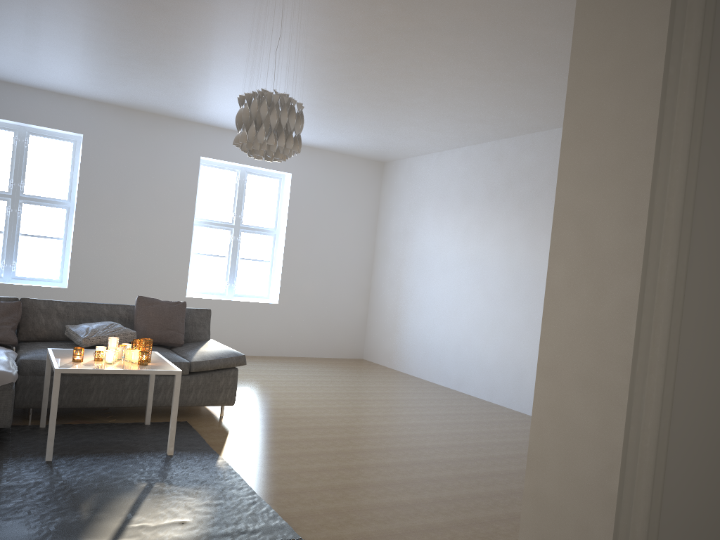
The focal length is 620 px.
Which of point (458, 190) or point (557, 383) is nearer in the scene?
point (557, 383)

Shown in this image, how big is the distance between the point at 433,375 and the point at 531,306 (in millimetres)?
1733

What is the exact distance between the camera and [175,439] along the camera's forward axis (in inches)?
157

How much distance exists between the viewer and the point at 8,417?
355cm

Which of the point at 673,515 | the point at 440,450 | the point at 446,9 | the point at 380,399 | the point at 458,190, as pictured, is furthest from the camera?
the point at 458,190

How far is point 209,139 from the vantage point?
24.9 feet

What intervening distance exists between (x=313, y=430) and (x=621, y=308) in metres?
4.05

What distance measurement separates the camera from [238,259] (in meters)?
8.09

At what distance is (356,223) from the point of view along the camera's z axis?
8652mm

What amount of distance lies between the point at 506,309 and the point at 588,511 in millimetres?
5802

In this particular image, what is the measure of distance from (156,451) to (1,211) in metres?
4.44

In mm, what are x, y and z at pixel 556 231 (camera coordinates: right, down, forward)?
(263, -64, 833)

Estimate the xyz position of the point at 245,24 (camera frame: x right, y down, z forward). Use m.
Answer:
(-0.78, -1.74, 4.24)

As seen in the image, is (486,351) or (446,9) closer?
(446,9)

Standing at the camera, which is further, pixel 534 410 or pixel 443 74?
pixel 443 74

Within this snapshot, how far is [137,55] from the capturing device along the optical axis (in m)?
5.15

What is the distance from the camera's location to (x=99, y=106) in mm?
6958

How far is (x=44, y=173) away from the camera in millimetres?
6954

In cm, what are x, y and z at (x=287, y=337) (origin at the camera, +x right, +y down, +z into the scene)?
(-96, 77, 824)

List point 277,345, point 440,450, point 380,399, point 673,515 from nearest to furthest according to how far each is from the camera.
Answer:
1. point 673,515
2. point 440,450
3. point 380,399
4. point 277,345

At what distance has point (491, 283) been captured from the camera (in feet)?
21.8

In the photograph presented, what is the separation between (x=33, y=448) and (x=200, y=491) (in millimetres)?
1109

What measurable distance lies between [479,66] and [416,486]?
9.77ft
